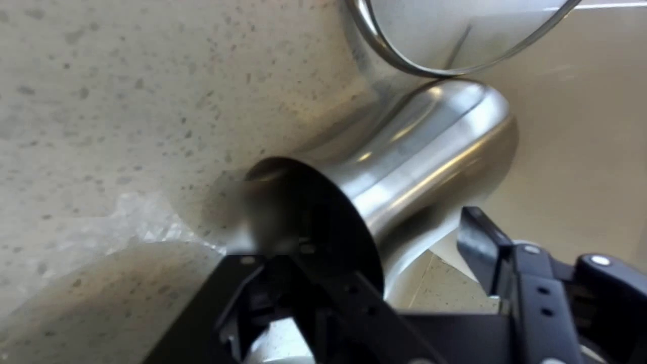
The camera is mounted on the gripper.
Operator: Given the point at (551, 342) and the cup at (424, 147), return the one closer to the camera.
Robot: the point at (551, 342)
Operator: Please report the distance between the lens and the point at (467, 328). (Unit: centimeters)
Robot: 8.9 centimeters
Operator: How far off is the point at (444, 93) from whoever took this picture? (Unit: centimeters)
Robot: 20.2 centimeters
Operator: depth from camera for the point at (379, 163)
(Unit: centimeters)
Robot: 14.9 centimeters
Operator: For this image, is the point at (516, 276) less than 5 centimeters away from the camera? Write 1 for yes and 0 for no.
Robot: 0
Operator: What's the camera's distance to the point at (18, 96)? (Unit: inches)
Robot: 3.7 inches
